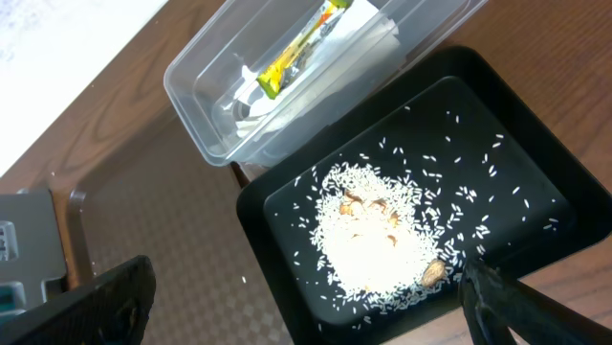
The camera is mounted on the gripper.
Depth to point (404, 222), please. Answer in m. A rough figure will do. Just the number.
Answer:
0.30
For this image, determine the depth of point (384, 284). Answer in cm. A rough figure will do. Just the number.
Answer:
29
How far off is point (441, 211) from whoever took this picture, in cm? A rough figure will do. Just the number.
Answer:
29
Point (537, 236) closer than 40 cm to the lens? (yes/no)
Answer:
Yes
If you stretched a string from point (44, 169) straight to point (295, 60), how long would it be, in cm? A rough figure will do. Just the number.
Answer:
52
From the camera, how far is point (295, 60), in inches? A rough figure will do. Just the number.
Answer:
14
